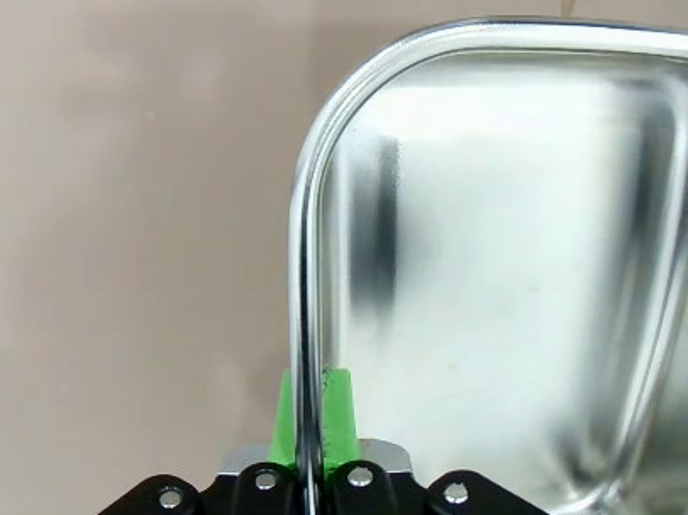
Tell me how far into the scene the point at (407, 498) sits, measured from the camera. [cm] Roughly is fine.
Somewhere near 11cm.

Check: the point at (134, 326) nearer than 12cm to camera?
no

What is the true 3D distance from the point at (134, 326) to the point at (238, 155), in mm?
Just about 102mm.

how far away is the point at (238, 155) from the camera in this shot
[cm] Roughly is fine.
The camera is 28cm from the point at (238, 155).

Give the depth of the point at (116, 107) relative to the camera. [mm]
The point at (116, 107) sits about 267mm away.

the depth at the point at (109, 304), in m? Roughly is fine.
Close to 0.29m.

